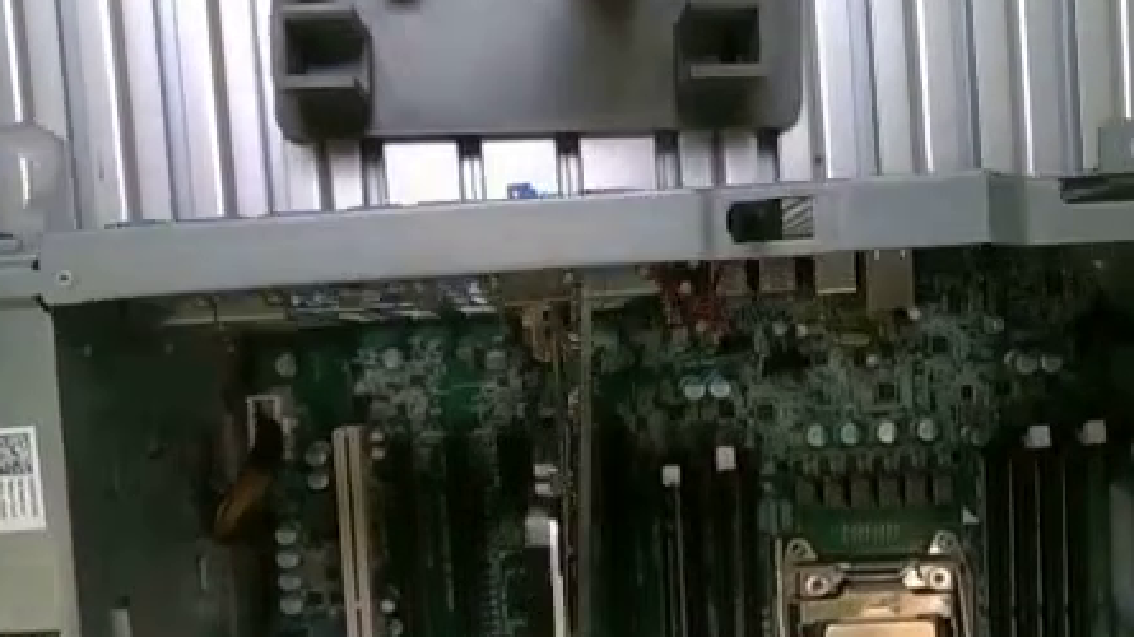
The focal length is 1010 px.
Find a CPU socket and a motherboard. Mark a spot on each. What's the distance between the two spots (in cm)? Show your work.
CPU socket: pixel (872, 633), depth ≈ 38.1 cm
Motherboard: pixel (849, 579), depth ≈ 38.1 cm
Gap in the image plane ≈ 2.2 cm
Depth gap = 38.1 - 38.1 = 0.0 cm
Straight-line distance = √(gap in the image plane² + depth gap²) = √(2.2² + 0.0²) = 2.2 cm
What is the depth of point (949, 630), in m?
0.382
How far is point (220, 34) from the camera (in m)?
0.400
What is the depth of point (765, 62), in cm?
35.7
